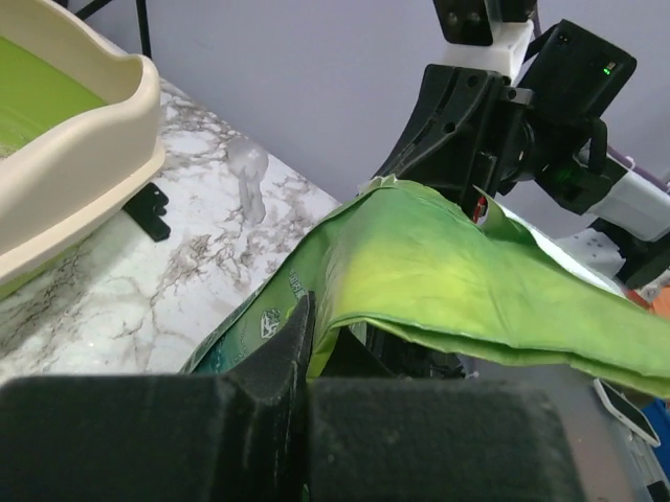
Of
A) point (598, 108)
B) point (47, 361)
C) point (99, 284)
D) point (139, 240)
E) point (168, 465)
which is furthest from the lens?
point (139, 240)

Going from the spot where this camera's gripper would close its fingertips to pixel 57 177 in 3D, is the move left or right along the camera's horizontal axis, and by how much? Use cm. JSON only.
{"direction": "left", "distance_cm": 17.1}

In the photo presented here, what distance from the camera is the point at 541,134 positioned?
0.327 metres

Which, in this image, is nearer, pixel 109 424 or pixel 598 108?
pixel 109 424

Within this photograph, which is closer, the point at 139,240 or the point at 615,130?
the point at 139,240

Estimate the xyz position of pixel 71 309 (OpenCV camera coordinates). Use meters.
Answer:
(-0.215, 0.043, 0.328)

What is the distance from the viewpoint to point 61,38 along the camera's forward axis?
0.372 m

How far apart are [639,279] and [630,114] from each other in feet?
0.868

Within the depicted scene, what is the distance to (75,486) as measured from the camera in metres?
0.029

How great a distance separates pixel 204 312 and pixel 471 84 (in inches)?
12.06

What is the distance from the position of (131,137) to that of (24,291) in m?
0.146

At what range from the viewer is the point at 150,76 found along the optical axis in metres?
0.347

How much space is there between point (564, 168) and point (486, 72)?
0.487ft

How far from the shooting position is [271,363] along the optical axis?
8.8 cm

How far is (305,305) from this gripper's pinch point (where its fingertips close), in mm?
14

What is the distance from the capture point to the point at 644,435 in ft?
2.410

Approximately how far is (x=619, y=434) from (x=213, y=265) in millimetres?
742

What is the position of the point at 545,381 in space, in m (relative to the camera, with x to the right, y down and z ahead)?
(0.358, 0.215, 0.699)

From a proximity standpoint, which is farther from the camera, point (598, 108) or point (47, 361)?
point (598, 108)

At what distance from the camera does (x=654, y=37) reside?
0.559m

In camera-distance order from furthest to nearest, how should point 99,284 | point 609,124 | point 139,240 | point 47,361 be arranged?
point 609,124
point 139,240
point 99,284
point 47,361

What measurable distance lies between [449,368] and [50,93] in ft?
1.827

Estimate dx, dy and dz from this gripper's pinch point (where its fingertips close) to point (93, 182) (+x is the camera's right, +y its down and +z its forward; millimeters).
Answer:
(-173, -73, 149)

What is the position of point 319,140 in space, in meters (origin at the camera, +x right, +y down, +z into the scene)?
(-0.033, -0.211, 0.750)

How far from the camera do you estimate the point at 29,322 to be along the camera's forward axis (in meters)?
0.302

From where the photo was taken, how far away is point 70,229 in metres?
0.278

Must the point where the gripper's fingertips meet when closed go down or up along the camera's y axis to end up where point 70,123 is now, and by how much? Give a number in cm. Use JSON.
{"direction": "up", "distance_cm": 10.4}
